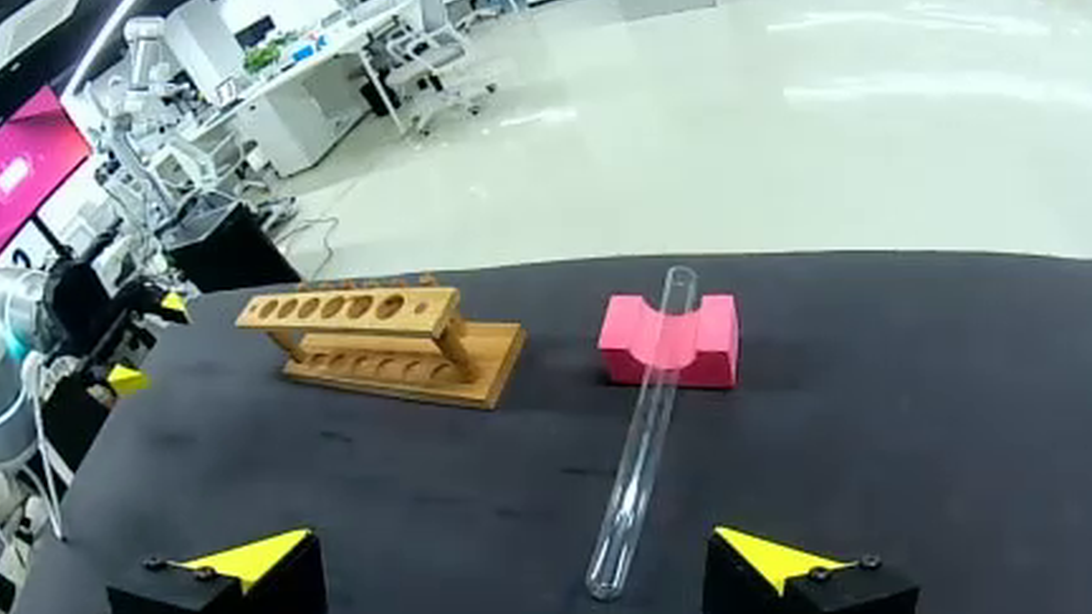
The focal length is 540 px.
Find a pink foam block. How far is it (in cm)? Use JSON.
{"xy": [698, 344], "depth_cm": 29.0}
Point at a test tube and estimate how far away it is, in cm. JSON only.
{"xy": [643, 451], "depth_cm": 29.6}
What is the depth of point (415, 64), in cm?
281.3
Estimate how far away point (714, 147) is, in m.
1.901
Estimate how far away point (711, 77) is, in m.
2.297
